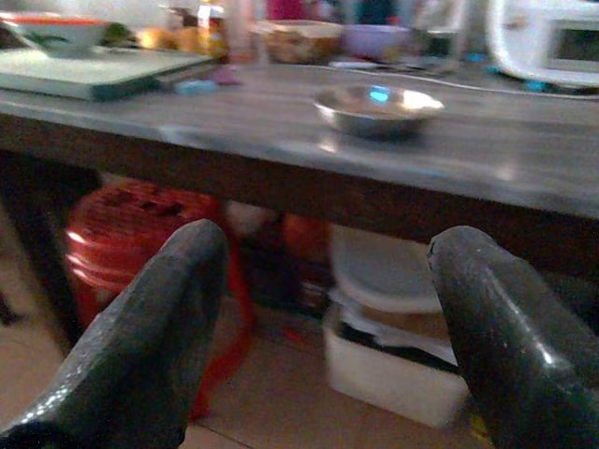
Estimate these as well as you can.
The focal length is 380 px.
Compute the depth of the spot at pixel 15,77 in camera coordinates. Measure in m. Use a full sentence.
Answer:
Relative to the camera, the spot at pixel 15,77 sits at a depth of 0.514 m.
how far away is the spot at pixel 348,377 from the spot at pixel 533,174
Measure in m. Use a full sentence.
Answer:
The direct distance between the spot at pixel 533,174 and the spot at pixel 348,377 works out to 0.642 m.
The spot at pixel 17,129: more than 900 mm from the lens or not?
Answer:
no
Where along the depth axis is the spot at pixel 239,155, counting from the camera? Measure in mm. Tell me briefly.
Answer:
The spot at pixel 239,155 sits 383 mm from the camera.
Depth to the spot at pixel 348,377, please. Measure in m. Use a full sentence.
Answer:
In this image, the depth of the spot at pixel 348,377 is roughly 0.825 m.
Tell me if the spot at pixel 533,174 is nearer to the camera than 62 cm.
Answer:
yes
